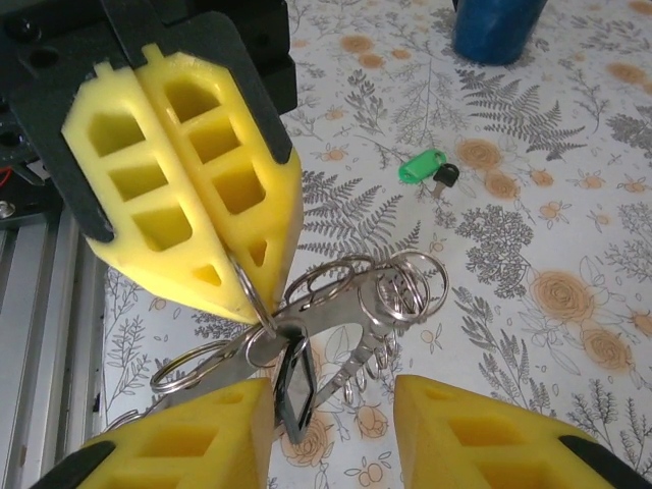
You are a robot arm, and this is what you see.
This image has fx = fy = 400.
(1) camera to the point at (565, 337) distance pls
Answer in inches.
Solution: 10.2 inches
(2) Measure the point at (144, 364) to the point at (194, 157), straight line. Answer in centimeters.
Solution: 20.1 centimeters
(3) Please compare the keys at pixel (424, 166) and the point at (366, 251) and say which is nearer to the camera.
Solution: the point at (366, 251)
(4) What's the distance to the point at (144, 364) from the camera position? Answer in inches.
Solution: 9.7 inches
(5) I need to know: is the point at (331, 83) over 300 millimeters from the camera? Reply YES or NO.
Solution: YES
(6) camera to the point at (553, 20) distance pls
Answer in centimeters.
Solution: 51.0 centimeters
